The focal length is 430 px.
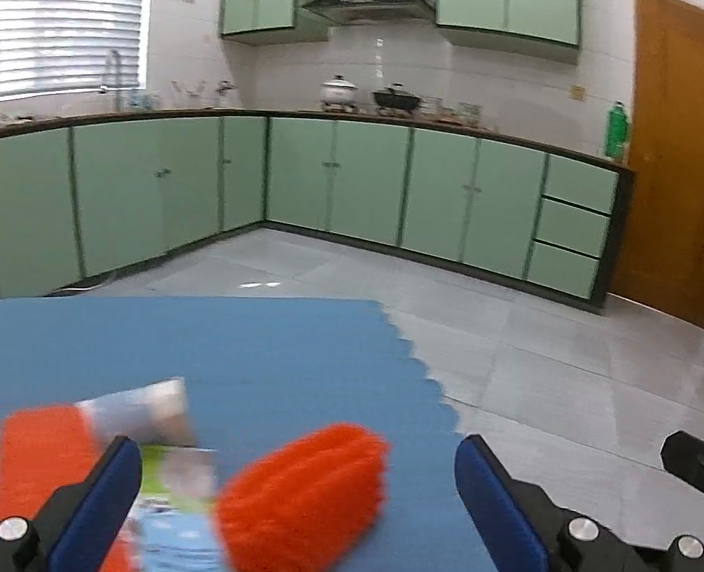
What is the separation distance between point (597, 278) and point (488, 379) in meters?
1.094

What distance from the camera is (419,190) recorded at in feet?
7.589

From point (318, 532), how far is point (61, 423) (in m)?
0.152

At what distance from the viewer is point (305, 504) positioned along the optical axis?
0.188 meters

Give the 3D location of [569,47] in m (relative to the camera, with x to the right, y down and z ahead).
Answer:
(1.172, -1.269, 1.802)

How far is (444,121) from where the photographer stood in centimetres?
227.9

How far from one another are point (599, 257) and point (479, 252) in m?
0.661

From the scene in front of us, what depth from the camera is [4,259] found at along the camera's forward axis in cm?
126.6

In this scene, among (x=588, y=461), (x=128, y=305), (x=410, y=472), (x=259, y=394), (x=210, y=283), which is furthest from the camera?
(x=210, y=283)

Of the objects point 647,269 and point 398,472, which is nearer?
point 398,472

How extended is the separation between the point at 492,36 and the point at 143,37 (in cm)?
201.9

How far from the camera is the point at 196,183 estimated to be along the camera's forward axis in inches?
85.30

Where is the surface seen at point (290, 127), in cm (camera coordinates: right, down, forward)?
(-36.1, -98.8, 253.5)

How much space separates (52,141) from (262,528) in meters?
1.778

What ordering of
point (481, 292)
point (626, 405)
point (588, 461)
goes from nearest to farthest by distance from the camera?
1. point (588, 461)
2. point (626, 405)
3. point (481, 292)

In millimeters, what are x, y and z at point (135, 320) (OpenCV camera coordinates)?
(-247, 36, 450)

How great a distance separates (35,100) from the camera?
1591 millimetres

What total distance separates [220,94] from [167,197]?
121.2cm

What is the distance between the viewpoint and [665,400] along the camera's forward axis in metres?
1.340

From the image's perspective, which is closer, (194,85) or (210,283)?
(210,283)

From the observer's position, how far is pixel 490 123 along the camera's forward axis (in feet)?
8.217

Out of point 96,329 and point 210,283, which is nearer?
point 96,329

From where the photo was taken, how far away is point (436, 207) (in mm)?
2296
